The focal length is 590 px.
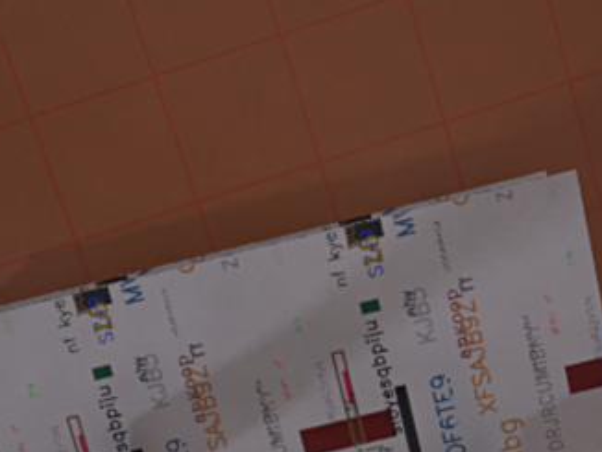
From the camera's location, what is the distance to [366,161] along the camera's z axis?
186 millimetres

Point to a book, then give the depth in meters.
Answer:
(294, 441), 0.171 meters

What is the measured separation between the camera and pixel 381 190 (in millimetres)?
187

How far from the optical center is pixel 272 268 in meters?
0.167

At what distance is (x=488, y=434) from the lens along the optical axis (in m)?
0.172

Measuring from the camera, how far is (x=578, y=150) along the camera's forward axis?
0.187 m

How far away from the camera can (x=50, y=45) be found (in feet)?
0.598

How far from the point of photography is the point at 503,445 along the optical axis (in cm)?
17.3

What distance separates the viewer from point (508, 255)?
0.168m
